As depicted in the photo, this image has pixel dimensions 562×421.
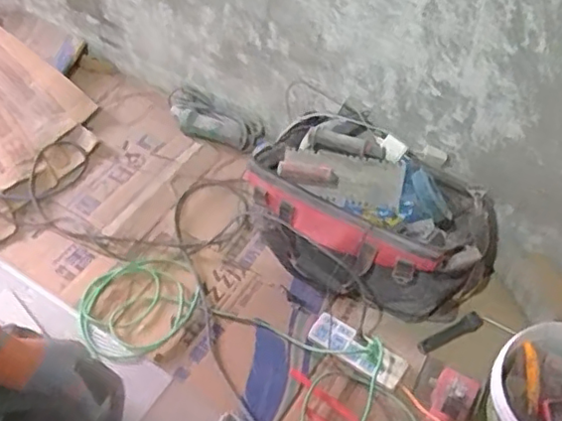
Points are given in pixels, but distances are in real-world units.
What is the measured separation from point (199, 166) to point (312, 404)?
70.6 cm

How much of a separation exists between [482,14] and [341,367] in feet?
2.53

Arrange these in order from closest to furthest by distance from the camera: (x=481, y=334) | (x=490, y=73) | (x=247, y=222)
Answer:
(x=490, y=73) → (x=481, y=334) → (x=247, y=222)

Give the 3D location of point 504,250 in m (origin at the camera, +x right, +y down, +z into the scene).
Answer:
(0.545, 0.098, 1.453)

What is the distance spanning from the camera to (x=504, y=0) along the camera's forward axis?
3.367ft

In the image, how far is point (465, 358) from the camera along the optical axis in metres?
1.31

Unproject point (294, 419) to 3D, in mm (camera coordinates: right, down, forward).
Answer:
(28, 444, 1268)

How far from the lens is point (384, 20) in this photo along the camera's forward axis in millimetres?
1214

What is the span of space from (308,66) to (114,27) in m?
0.65

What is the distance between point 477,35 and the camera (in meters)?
1.12

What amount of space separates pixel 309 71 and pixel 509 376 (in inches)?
31.57

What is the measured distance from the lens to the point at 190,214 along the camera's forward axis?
1549 mm

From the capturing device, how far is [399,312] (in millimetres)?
1347

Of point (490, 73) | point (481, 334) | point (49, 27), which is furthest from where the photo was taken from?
point (49, 27)

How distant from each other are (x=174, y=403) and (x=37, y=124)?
90.9 centimetres

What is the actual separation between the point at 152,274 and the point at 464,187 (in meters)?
0.77

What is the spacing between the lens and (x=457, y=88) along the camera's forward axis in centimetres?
123.8

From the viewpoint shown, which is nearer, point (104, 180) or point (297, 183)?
point (297, 183)

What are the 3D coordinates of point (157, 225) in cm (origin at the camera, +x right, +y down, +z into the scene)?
(-31.7, 3.9, 152.9)

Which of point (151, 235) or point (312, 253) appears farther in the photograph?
point (151, 235)

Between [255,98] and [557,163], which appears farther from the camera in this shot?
[255,98]

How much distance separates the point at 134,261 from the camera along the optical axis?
4.890 ft

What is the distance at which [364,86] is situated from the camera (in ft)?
4.52
